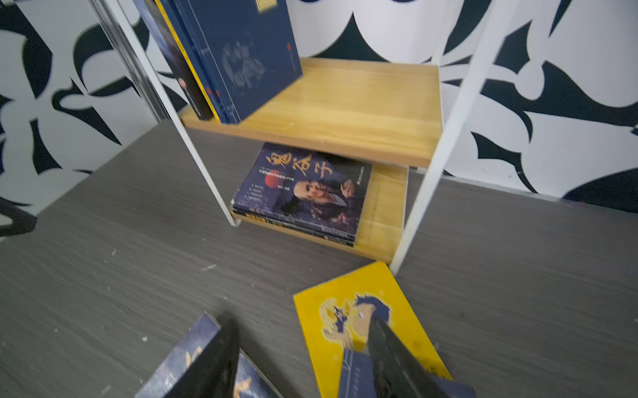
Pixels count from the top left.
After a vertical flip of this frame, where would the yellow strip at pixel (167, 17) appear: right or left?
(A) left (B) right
(A) left
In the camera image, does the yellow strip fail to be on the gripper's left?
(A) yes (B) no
(B) no
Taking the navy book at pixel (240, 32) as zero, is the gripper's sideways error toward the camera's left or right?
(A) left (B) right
(B) right
